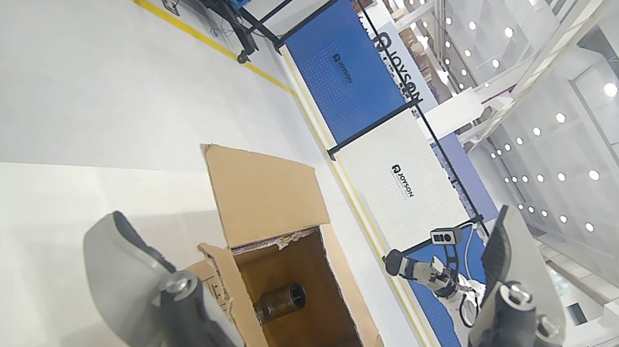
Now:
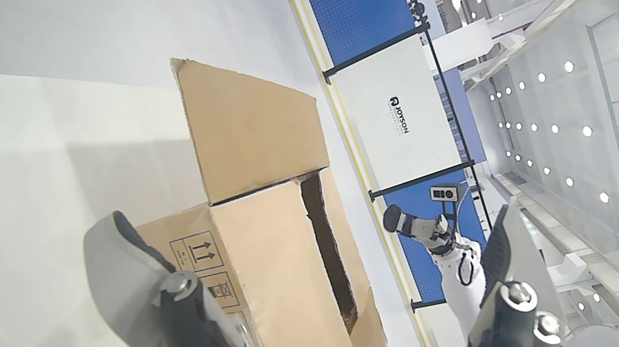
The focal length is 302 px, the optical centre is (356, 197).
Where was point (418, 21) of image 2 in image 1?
[408, 98]
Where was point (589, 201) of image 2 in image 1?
[614, 244]
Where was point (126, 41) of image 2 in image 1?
[155, 140]
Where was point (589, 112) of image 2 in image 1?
[591, 156]
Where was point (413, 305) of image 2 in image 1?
out of view
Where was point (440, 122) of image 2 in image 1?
[443, 183]
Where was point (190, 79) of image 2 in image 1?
[214, 158]
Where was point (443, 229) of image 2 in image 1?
[438, 269]
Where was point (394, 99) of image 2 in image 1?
[396, 166]
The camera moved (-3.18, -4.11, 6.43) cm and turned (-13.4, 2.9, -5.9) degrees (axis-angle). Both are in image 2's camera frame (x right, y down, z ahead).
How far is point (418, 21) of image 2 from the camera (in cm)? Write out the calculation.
Match in image 1: (408, 98)
Lens distortion: small
Corrected for the turn = (408, 98) rotated by (13.4, -2.9, 5.9) degrees = (412, 19)
Shift in x = 412 - 418 = -6 px, too small to triangulate
Depth: about 281.3 cm
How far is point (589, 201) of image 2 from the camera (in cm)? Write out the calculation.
Match in image 1: (614, 244)
Lens distortion: too large to triangulate
Depth: about 638.1 cm
